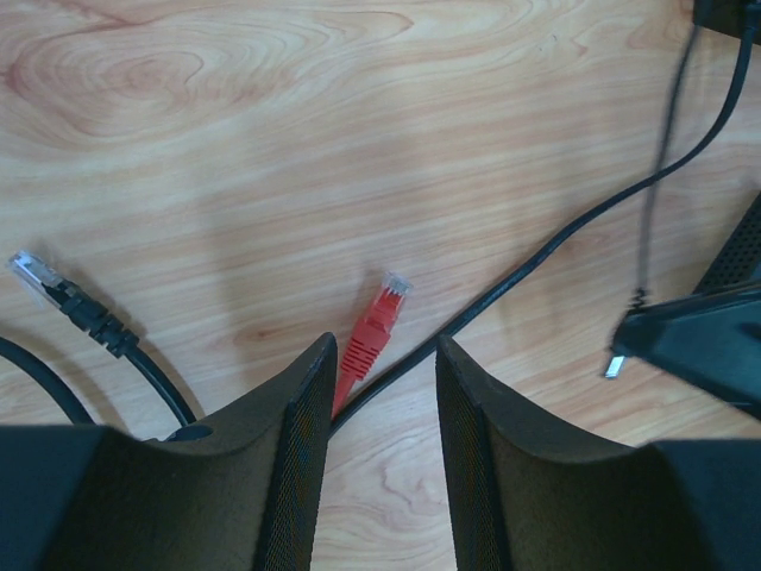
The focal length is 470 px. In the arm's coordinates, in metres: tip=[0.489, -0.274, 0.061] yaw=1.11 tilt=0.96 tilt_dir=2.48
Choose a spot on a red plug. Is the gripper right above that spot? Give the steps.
Red plug: at (371, 333)
Where the gripper would land: (362, 347)
Offset right in the image ≈ 0.003 m
Offset up in the image ≈ 0.005 m
Image right, in the arm's axes = (cos(yaw), sin(yaw)) = (cos(1.11), sin(1.11)) = (0.445, 0.896)
Image up, in the arm's axes = (-sin(yaw), cos(yaw)) = (-0.896, 0.445)
Move = offset right × image right + offset up × image up = 0.003 × (0.445, 0.896) + 0.005 × (-0.896, 0.445) = (-0.003, 0.005) m
Goal = tip + move = (0.489, -0.274) + (-0.003, 0.005) = (0.486, -0.269) m
Length of the move = √((-0.003)² + 0.005²) = 0.006 m
Lined up (within 0.02 m)? 0.006 < 0.02, so yes
